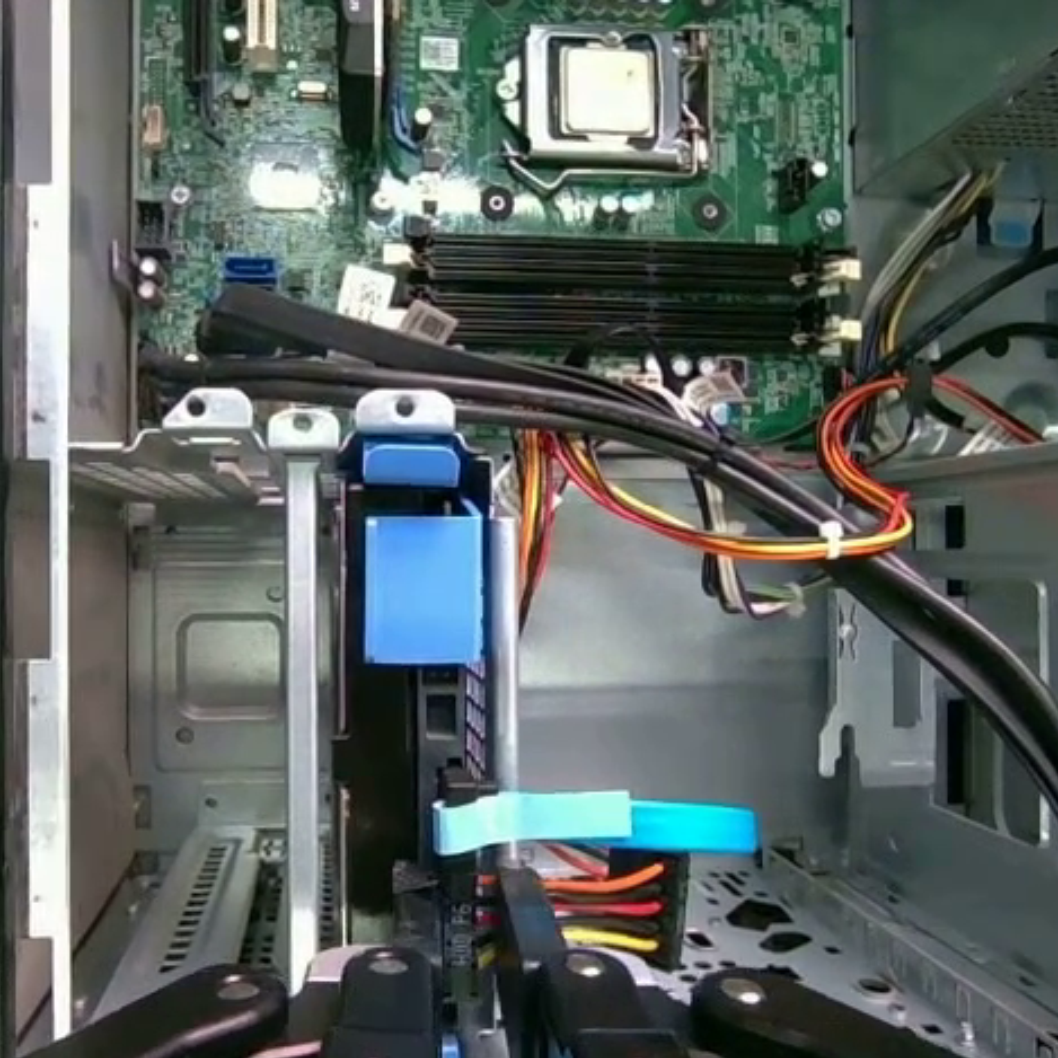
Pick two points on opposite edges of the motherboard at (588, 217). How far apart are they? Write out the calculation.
Real span ≈ 24.4 cm
Opposite edges: (136, 217), (842, 217)
Span in pixels = 842 - 136 = 706 px
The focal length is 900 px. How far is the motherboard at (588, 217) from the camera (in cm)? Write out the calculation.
Depth = focal length · real span / span in pixels = 900 · 24.4 / 706 = 31.1 cm
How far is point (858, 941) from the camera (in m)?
0.254
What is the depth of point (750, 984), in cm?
10.4
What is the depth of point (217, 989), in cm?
10.2
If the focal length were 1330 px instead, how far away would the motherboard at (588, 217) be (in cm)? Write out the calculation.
Depth = focal length · real span / span in pixels = 1330 · 24.4 / 706 = 46.0 cm
